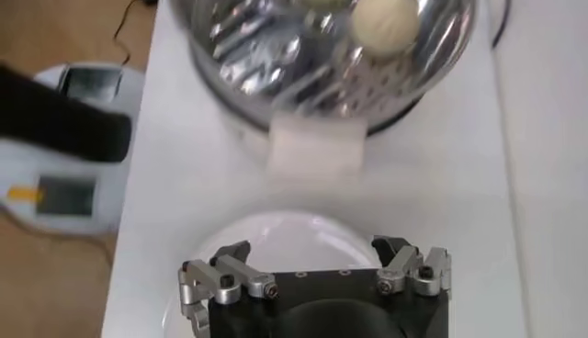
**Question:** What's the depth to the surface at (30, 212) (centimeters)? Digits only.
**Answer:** 88.0

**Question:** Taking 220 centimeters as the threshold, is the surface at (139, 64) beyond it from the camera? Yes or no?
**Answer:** No

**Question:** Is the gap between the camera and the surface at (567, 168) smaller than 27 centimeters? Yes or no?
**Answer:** No

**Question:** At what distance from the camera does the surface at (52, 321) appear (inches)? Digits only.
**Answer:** 40.9

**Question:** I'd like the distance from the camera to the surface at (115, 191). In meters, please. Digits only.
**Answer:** 0.915

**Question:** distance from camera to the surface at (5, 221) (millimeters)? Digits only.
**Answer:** 1094

